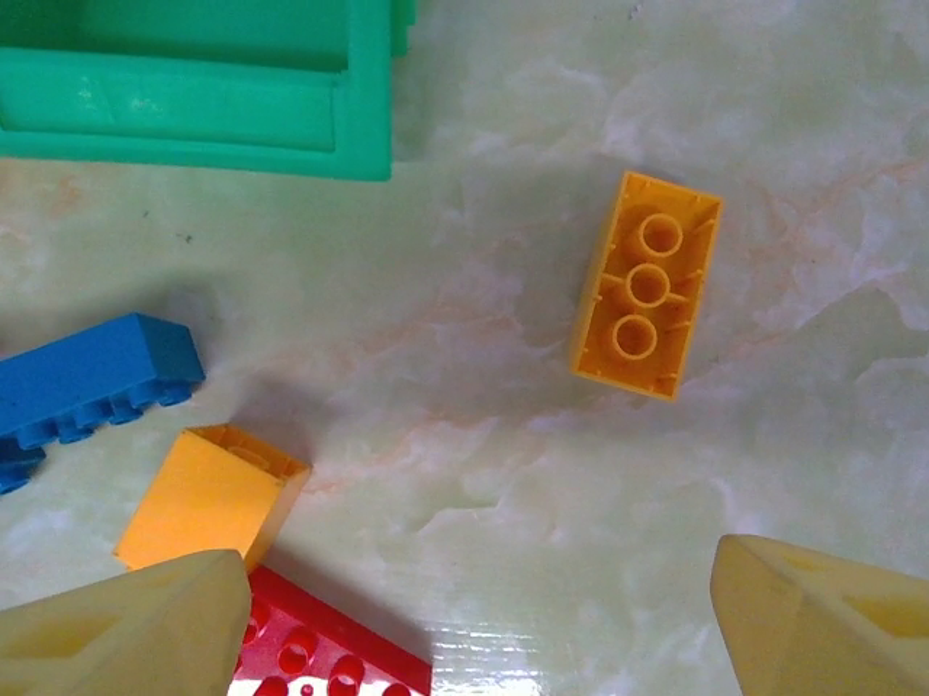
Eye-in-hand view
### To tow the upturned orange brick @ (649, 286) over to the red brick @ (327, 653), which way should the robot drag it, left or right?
Left.

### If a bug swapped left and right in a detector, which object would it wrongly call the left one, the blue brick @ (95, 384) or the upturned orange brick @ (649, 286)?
The upturned orange brick.

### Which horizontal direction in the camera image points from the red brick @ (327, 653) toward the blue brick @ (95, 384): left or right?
Left.

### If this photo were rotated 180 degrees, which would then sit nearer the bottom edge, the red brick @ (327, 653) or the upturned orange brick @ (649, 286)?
The upturned orange brick.

